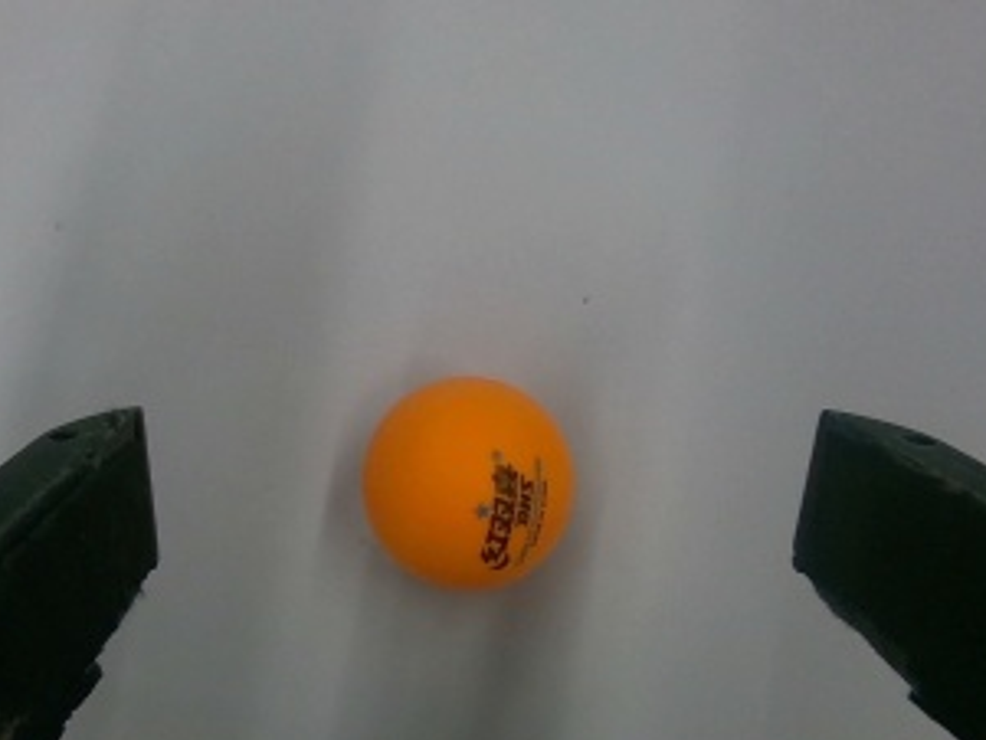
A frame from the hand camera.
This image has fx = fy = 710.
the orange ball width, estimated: 0.038 m
